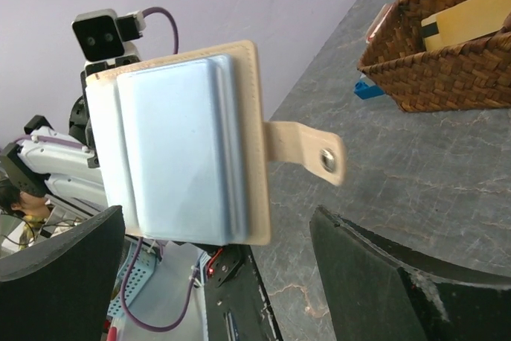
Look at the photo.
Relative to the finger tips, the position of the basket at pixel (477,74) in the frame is higher.
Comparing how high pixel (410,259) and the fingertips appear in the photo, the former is lower.
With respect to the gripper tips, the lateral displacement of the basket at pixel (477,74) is 20.0 cm to the right.
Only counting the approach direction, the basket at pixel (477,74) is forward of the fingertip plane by 13.4 cm.
